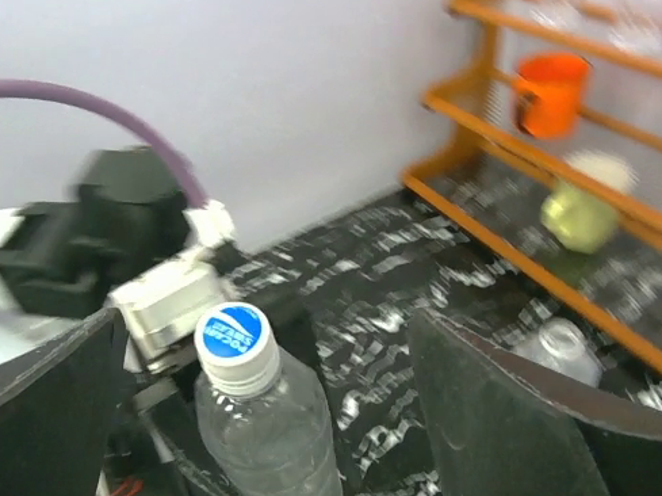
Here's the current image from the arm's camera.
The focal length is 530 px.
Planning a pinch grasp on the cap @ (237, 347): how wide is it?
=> About 29 mm.
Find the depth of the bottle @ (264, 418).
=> About 222 mm.
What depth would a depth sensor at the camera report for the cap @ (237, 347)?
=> About 200 mm.
